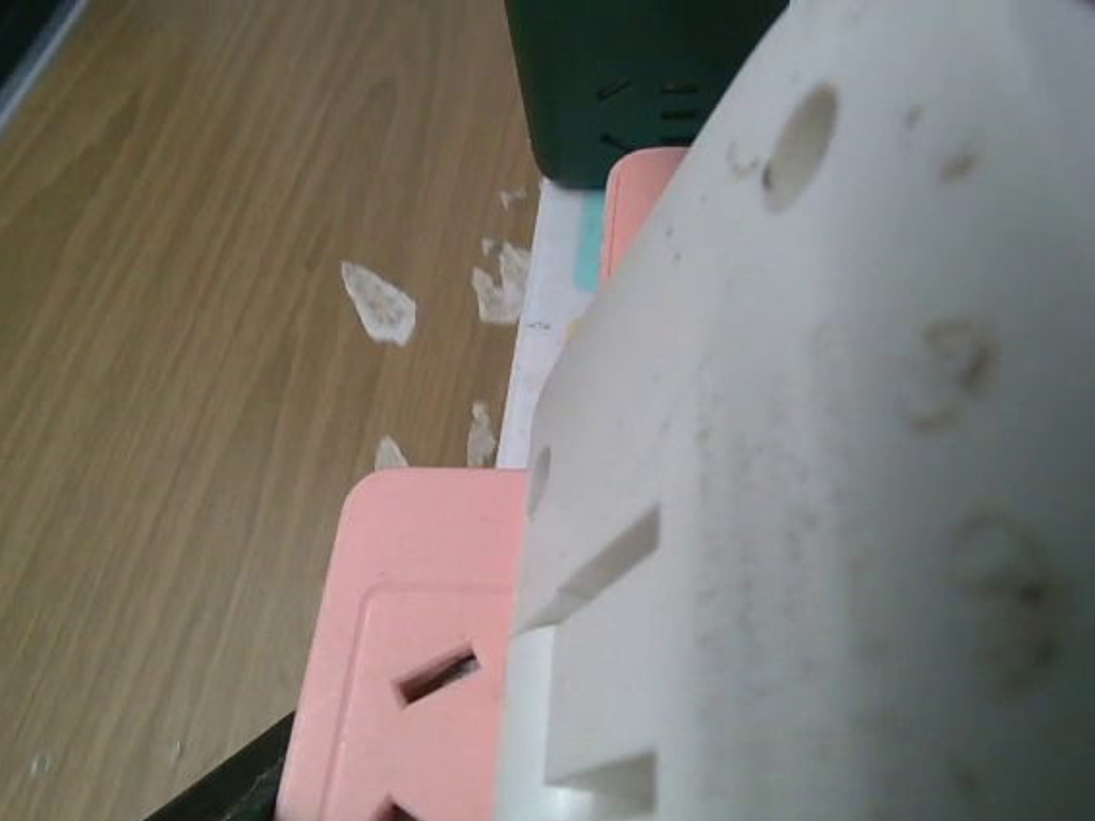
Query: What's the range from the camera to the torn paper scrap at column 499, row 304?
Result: Approximately 8.2 inches
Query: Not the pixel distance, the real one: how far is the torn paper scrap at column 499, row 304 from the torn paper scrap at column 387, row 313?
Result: Approximately 1.2 inches
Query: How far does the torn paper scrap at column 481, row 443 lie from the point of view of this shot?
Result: Approximately 7.4 inches
